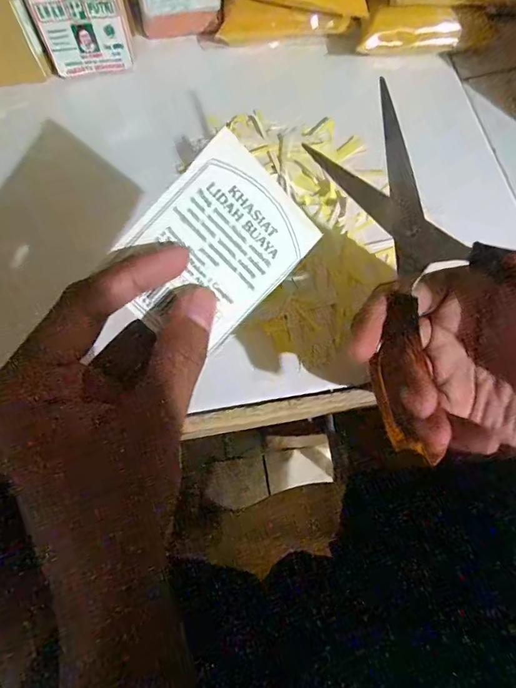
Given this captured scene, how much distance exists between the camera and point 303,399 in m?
0.262

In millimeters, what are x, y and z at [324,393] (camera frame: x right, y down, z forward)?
(39, 29, 263)

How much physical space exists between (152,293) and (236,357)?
3.78 inches

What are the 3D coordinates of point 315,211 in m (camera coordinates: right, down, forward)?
(0.038, -0.088, 0.296)

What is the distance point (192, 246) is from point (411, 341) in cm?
10.4

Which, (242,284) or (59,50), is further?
(59,50)

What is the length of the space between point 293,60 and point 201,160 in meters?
0.252

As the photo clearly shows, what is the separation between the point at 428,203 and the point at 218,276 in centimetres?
24.0

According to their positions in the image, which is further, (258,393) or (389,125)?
(258,393)

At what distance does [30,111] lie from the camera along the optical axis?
341 mm

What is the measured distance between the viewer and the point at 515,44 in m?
0.349

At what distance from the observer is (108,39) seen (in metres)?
0.323

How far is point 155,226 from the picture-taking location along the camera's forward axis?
17.9cm

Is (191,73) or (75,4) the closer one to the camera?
(75,4)

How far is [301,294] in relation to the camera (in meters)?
0.282

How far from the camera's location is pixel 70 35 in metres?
0.317

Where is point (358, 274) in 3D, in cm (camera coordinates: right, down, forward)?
(6.4, -4.4, 28.4)

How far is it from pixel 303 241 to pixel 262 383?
103 mm

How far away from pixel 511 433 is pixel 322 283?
134mm

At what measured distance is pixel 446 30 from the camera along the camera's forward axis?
347mm

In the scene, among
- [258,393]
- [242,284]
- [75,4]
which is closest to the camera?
[242,284]

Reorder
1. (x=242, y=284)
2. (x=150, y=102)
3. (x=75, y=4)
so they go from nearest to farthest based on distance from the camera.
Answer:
(x=242, y=284)
(x=75, y=4)
(x=150, y=102)

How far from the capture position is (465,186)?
1.110 ft
